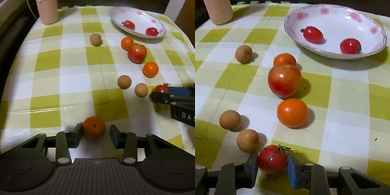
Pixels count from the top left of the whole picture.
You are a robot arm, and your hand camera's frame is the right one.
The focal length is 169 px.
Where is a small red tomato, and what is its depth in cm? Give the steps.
Position in the image: (273, 159)
Edge pixels: (267, 174), (278, 145)
Apparent size = sqrt((278 - 267)^2 + (174 - 145)^2) = 31 px
True size: about 2.6 cm
Distance from the camera = focal length * true size / apparent size = 169 * 2.6 / 31 = 14.2 cm
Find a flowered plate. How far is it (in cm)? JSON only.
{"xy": [381, 34], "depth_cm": 22.2}
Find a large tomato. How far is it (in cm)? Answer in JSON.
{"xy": [285, 80], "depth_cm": 19.2}
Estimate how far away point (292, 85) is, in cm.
19.5
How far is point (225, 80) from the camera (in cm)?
24.9
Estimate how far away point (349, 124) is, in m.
0.187
